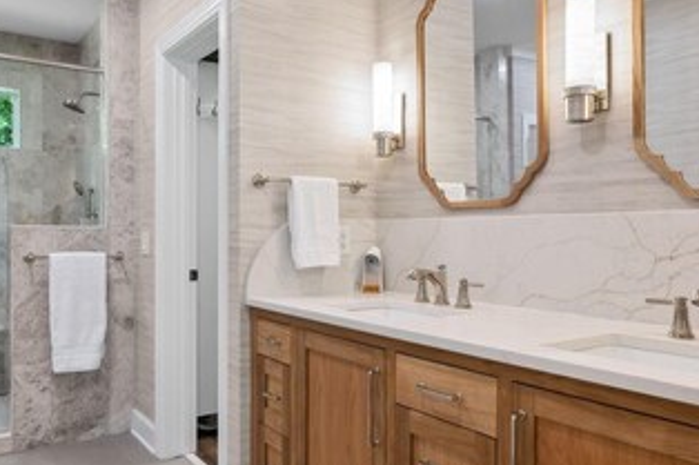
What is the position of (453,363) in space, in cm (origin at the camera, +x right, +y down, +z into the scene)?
(24, 31, 140)

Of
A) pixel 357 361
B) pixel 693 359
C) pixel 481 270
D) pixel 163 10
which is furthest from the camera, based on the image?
pixel 163 10

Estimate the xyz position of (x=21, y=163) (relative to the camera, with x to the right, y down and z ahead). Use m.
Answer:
(-1.98, -0.41, 3.62)

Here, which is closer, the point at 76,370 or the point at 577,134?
the point at 577,134

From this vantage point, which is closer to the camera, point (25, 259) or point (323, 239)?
point (323, 239)

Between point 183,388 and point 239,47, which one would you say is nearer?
point 239,47

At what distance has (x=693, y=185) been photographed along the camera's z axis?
1.57 m

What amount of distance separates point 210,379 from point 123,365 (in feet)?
1.67

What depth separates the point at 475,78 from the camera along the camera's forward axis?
2.20 metres

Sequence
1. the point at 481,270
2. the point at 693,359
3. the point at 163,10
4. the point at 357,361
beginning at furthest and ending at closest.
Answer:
the point at 163,10 → the point at 481,270 → the point at 357,361 → the point at 693,359

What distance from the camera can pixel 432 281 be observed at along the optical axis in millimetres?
2161

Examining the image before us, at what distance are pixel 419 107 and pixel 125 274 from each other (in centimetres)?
197

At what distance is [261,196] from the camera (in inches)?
91.1

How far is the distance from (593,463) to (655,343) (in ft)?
1.52

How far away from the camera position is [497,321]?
171cm

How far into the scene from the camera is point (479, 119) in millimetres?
2178

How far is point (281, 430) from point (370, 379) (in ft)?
1.96

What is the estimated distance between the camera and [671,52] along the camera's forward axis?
1.63m

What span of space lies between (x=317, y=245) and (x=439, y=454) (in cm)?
105

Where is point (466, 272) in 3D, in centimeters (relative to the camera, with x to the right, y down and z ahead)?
(42, 15, 217)

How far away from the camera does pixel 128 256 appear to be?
3.41m

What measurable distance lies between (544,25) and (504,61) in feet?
0.59

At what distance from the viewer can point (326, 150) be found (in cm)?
248
